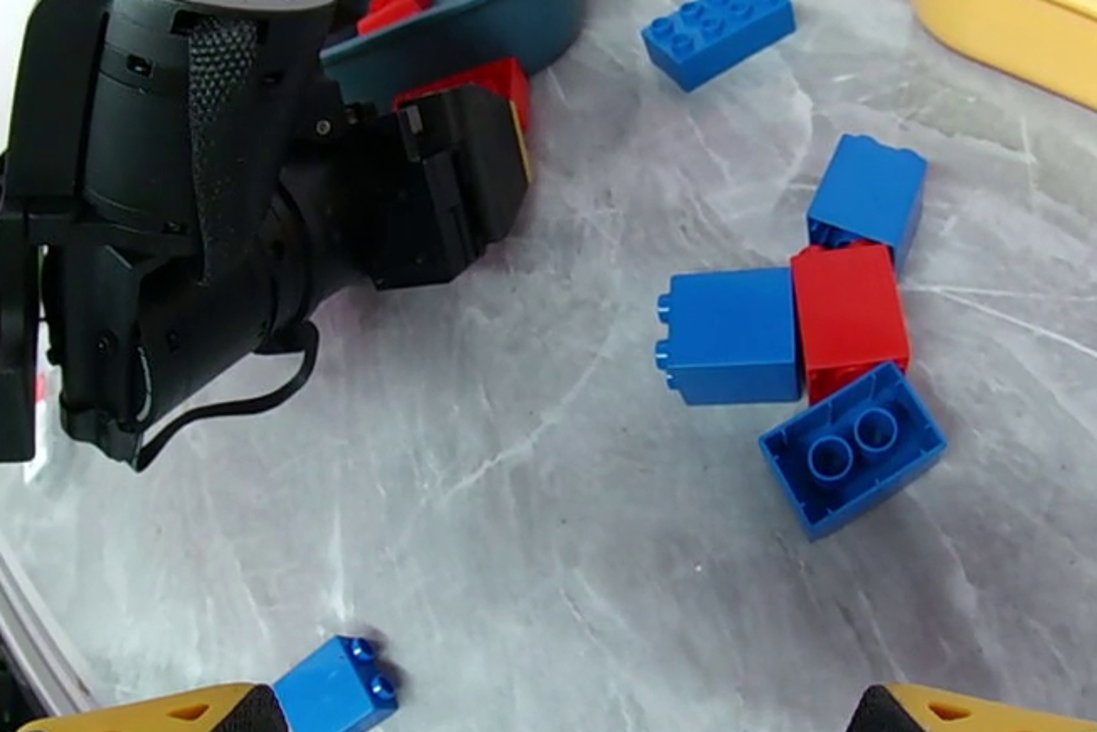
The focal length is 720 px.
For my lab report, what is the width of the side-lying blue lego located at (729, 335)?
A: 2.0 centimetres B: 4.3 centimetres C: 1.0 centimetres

B

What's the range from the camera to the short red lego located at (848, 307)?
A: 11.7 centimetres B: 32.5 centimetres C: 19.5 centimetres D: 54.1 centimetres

C

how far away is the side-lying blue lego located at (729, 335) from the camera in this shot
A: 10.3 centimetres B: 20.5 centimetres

B

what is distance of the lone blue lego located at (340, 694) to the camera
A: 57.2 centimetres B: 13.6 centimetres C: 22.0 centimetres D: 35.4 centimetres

C

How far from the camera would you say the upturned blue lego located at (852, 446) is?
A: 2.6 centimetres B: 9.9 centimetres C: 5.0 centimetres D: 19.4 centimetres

D

